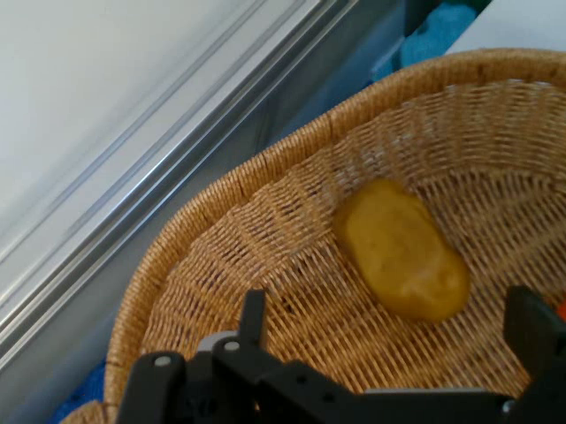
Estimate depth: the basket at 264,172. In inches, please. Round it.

Around 13 inches.

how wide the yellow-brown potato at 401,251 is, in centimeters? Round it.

Around 5 centimeters.

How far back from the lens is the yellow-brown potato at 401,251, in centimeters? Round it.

Around 31 centimeters.

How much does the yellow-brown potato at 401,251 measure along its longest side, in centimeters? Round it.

Around 9 centimeters.

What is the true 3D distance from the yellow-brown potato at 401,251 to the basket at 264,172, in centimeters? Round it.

Around 9 centimeters.

